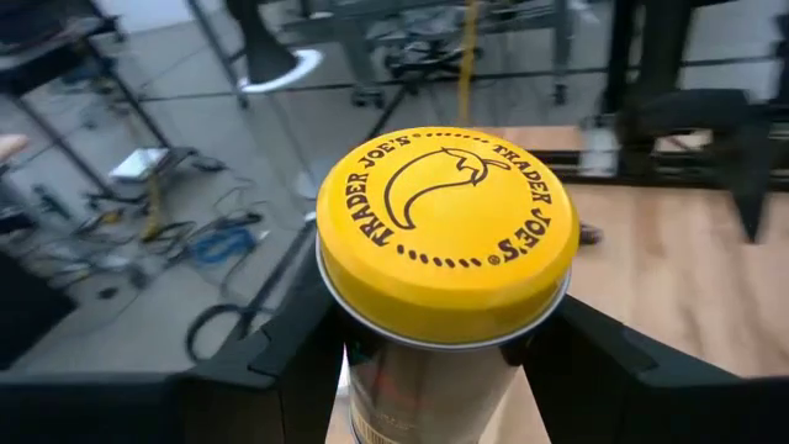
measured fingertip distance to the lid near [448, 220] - 0.046 meters
